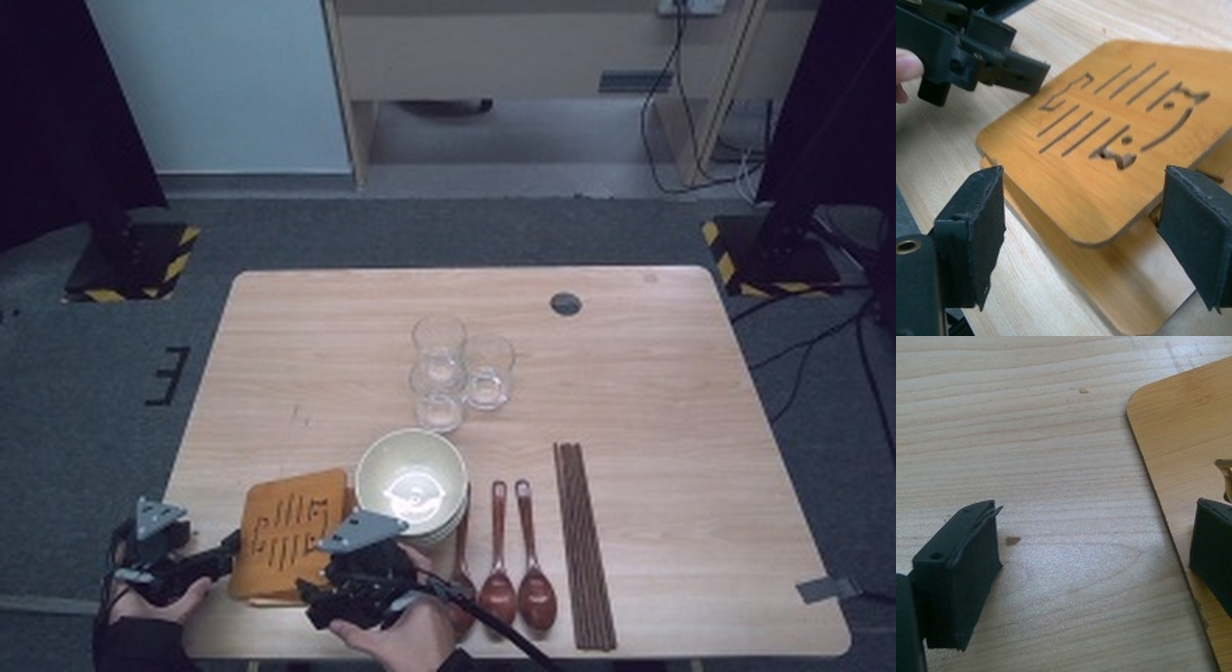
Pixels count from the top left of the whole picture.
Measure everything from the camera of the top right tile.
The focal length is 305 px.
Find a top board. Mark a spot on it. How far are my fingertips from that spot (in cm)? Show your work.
Where the fingertips would meet: pixel (1081, 186), depth ~ 11.2 cm
Top board: pixel (1133, 133), depth ~ 15.5 cm
Ahead = object depth - fingertip depth = 15.5 - 11.2 = 4.3 cm
Right of the fingertips ~ 3.0 cm
Down from the fingertips ~ -2.4 cm
Total distance = sqrt(ahead**2 + right**2 + down**2) = sqrt(4.3**2 + 3.0**2 + (-2.4)**2) = 5.8 cm
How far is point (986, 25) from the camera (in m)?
0.242
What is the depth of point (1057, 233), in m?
0.171
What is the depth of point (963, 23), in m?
0.235
